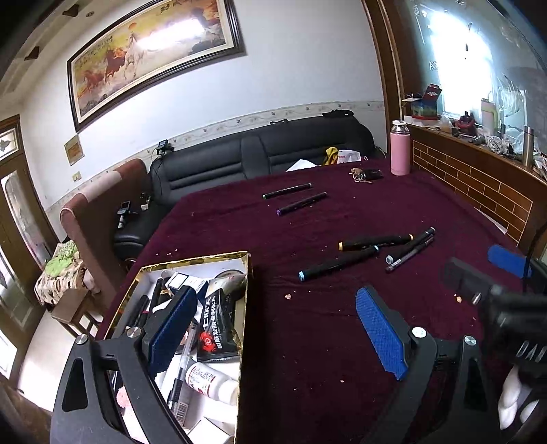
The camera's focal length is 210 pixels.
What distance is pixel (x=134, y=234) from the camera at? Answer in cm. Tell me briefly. Close to 110 centimetres.
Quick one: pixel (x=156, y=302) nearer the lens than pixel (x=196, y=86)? Yes.
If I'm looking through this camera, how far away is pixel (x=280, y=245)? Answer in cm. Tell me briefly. 40 centimetres.
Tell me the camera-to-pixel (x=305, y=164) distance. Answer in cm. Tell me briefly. It's 138 centimetres away.
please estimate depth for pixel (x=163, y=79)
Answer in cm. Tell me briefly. I'd estimate 122 centimetres.
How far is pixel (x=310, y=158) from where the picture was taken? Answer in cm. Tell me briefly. Looks like 148 centimetres.
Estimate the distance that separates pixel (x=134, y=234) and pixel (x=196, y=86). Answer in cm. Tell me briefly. approx 124 centimetres
